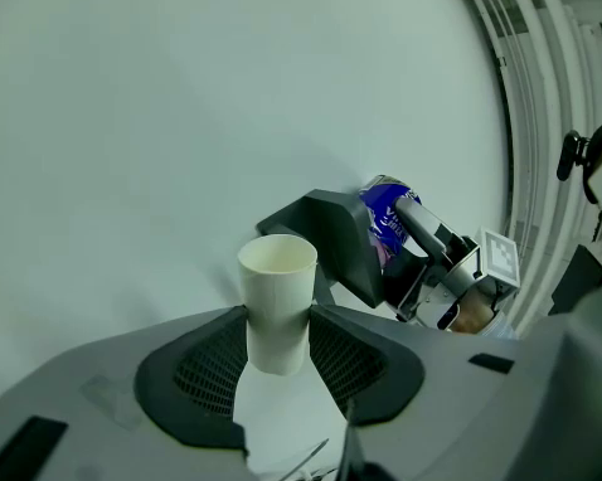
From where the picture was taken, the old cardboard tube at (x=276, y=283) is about 0.09 m away.
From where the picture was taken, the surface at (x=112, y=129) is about 0.12 m away.
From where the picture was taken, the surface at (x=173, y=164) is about 0.17 m away.
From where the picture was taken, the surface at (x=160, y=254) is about 0.19 m away.
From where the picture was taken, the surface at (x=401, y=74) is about 0.28 m away.
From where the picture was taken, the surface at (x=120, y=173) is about 0.14 m away.
